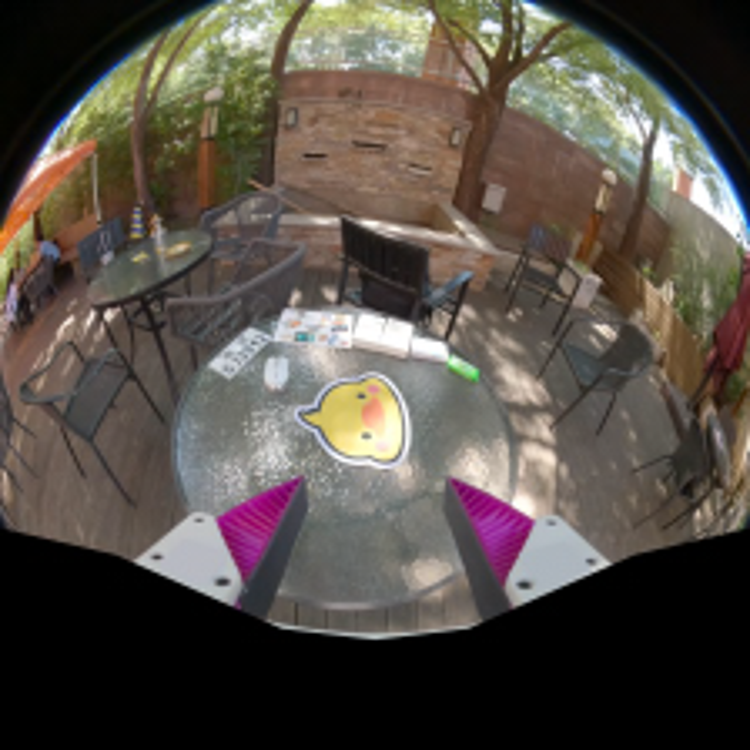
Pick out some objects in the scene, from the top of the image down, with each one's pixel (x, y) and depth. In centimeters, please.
- gray wicker chair: [246, 219], 212.8 cm
- black metal chair: [560, 246], 218.9 cm
- black metal chair: [396, 272], 122.5 cm
- gray wicker chair: [266, 276], 88.3 cm
- open book: [390, 336], 78.9 cm
- green packet: [453, 363], 76.8 cm
- white computer mouse: [276, 369], 64.6 cm
- round glass table: [369, 540], 44.1 cm

